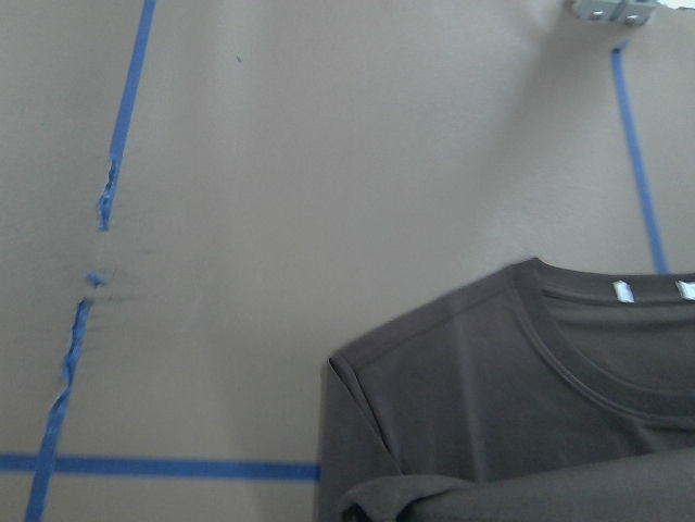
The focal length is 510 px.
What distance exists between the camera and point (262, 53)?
407 millimetres

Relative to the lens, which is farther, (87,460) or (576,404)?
(576,404)

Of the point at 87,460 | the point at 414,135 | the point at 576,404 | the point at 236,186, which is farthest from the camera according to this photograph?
the point at 414,135

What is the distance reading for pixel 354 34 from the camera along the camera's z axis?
1.385ft

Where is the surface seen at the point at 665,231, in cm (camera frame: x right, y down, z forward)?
(23.8, -2.5, 37.8)

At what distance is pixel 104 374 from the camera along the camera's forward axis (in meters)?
0.31

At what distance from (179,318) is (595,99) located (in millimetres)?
369

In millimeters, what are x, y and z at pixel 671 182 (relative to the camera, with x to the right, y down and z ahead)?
(254, -64, 395)

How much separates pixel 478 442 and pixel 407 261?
0.12 meters

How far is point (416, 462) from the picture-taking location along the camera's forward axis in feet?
1.00

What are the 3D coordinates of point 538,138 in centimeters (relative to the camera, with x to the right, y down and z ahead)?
(15.0, -9.9, 39.9)

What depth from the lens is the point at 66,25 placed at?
0.40 metres

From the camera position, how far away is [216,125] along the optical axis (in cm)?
37.9

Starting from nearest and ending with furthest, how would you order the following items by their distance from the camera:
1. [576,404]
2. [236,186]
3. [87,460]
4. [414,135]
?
[87,460] < [576,404] < [236,186] < [414,135]

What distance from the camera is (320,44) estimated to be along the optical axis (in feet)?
1.36

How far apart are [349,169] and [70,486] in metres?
0.27

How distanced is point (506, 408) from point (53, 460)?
0.27 meters

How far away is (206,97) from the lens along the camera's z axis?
38.7cm

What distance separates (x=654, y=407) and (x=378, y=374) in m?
0.18

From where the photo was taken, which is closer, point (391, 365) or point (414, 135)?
point (391, 365)

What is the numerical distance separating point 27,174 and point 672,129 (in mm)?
497

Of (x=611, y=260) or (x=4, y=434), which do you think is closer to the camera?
(x=4, y=434)

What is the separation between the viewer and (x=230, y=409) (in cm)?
30.8
